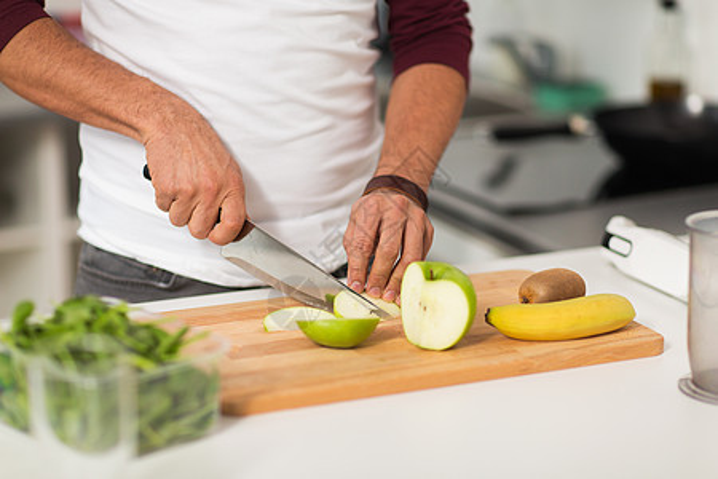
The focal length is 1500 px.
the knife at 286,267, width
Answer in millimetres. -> 38 millimetres
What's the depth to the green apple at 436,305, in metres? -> 1.292 metres
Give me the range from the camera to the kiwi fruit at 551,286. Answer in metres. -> 1.372 metres
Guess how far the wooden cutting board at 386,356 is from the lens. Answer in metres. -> 1.285 metres
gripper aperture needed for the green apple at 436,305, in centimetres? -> 7.6 centimetres
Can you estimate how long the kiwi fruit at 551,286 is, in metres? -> 0.061 metres
